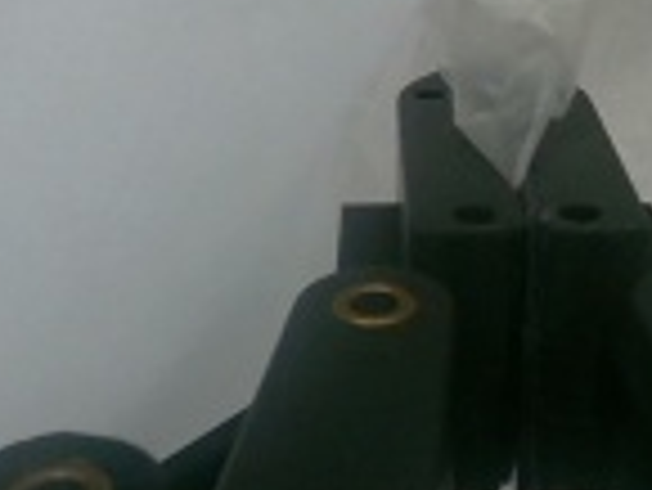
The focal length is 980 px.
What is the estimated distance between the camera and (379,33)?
0.609ft

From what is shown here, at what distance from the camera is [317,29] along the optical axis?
0.615ft

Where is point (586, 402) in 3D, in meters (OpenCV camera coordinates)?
(0.023, 0.014, 0.085)

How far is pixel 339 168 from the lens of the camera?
175 mm

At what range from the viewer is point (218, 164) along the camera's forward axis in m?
0.18

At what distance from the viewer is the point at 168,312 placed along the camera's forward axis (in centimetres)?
16.6

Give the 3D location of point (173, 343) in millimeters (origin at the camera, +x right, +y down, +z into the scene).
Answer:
(-24, 16, 164)

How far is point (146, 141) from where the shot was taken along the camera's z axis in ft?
0.59

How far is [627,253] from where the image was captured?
0.08m

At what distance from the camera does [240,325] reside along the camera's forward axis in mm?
164

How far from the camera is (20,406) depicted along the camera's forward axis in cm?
16.1

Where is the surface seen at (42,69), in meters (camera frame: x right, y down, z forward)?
(-0.053, -0.033, 0.187)
